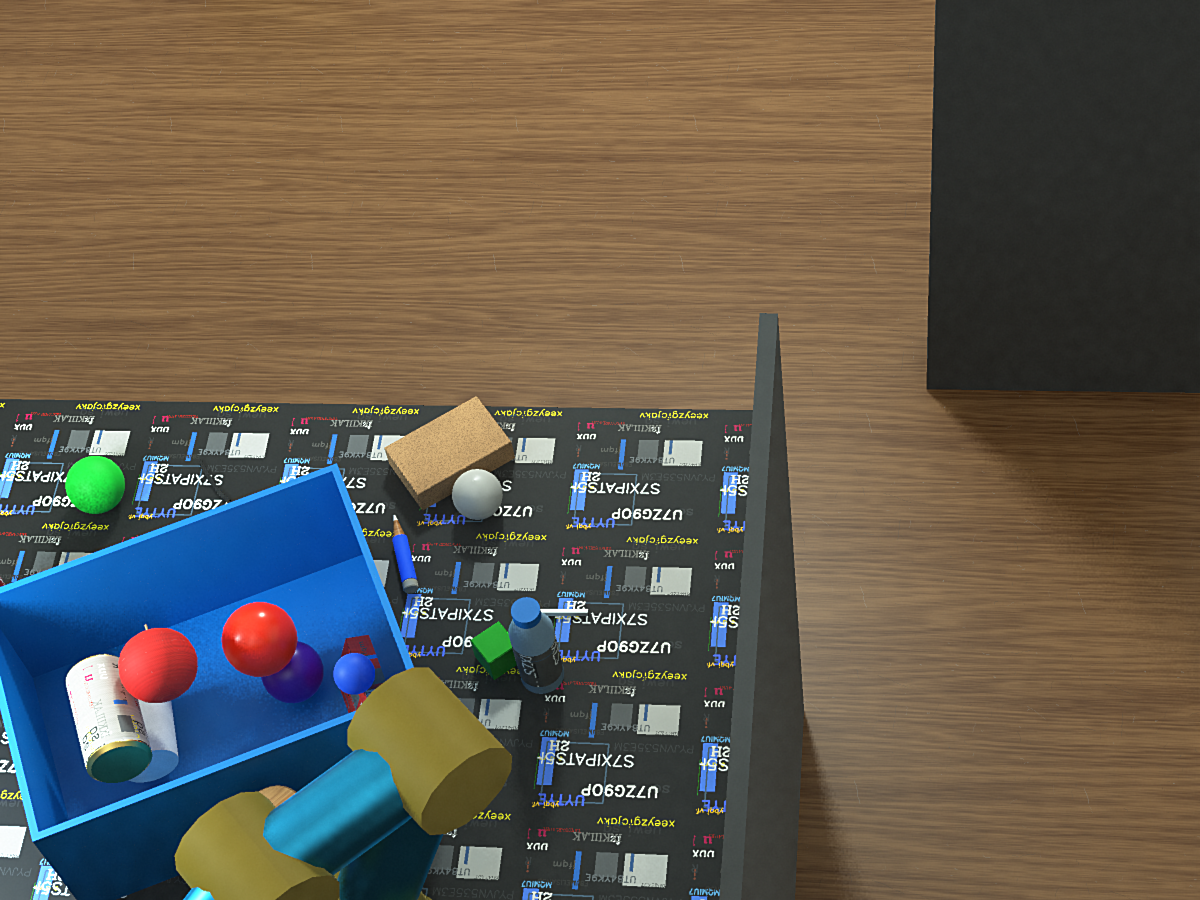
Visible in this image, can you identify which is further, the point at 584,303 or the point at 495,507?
the point at 584,303

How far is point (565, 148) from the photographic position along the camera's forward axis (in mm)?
3797

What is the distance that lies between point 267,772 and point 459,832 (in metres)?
0.217

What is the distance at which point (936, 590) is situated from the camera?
321.8cm

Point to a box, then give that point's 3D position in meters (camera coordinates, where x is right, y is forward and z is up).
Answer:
[448,451], at (-0.172, 2.490, -0.002)

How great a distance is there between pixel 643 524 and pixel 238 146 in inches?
67.33

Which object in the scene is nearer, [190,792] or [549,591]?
[190,792]

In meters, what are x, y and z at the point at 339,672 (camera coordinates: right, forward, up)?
(-0.267, 2.247, -0.228)

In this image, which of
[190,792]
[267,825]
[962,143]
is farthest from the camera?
[962,143]

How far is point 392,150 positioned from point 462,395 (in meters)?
0.561

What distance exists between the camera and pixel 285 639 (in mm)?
2267

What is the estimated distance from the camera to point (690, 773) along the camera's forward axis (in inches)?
89.21

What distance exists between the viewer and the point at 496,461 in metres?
2.501

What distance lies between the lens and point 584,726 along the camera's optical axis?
2310 mm

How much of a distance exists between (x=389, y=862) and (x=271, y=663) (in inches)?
13.73

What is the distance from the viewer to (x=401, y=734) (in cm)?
192.5

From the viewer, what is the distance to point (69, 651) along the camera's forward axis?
2401 millimetres

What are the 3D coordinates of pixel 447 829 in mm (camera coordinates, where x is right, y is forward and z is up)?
(-136, 1959, -339)
